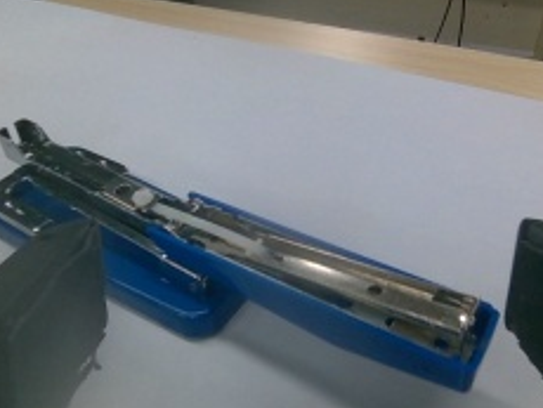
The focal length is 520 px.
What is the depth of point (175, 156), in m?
0.272
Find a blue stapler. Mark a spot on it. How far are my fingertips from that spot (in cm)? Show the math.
Where the fingertips would meet: at (299, 241), depth ≈ 11.2 cm
Blue stapler: at (199, 258), depth ≈ 17.3 cm
Forward = object depth - fingertip depth = 17.3 - 11.2 = 6.1 cm
Right of the fingertips ≈ -2.9 cm
Down from the fingertips ≈ 0.9 cm
Total distance = √(forward² + right² + down²) = √(6.1² + (-2.9)² + 0.9²) = 6.8 cm
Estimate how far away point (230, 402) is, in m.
0.163
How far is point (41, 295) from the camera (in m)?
0.074
